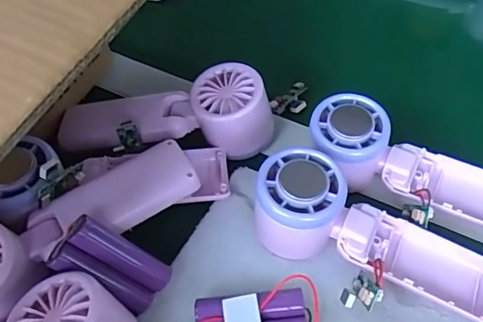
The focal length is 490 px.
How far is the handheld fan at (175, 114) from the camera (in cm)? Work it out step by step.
Edges: (63, 116), (273, 117)
Actual size ≈ 15.9 cm
Size in the image = √((273 - 63)² + (117 - 116)²) = 210 px
Depth = focal length · actual size / size in the image = 490 · 15.9 / 210 = 37.1 cm
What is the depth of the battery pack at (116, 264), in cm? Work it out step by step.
Edges: (58, 244), (152, 301)
Actual size ≈ 6.8 cm
Size in the image = √((152 - 58)² + (301 - 244)²) = 110 px
Depth = focal length · actual size / size in the image = 490 · 6.8 / 110 = 30.3 cm
